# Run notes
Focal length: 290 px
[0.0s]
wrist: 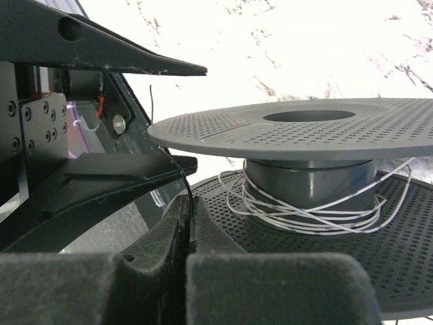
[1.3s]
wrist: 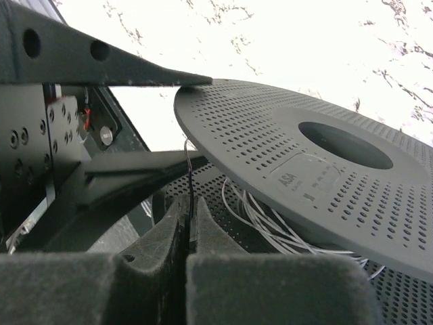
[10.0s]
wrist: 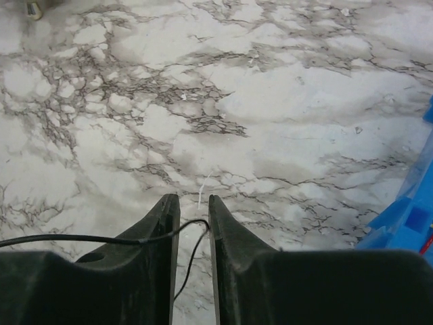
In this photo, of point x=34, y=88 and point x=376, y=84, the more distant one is point x=34, y=88.
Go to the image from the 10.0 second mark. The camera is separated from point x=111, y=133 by 34 centimeters.
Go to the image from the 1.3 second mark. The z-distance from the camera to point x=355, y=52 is 25 centimeters.
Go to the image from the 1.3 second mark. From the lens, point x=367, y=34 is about 24 centimeters away.
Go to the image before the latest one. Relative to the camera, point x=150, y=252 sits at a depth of 8 centimeters.
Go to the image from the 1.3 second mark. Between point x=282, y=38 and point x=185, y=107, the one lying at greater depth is point x=282, y=38.
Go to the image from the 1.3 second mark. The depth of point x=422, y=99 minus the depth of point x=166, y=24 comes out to -12 centimeters.
